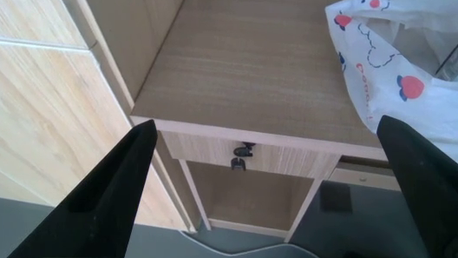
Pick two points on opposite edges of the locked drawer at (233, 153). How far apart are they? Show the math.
Real size ≈ 28.3 cm
Endpoints: (167, 145), (334, 166)
Apparent size = √((334 − 167)² + (166 − 145)²) = 168 px
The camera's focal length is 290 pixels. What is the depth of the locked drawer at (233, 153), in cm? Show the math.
Depth = focal length × real size ÷ apparent size = 290 × 28.3 ÷ 168 = 48.9 cm
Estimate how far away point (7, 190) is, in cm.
93.5
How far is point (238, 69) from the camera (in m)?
0.46
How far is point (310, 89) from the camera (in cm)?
43.6
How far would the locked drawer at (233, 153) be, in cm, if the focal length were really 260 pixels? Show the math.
Depth = focal length × real size ÷ apparent size = 260 × 28.3 ÷ 168 = 43.8 cm
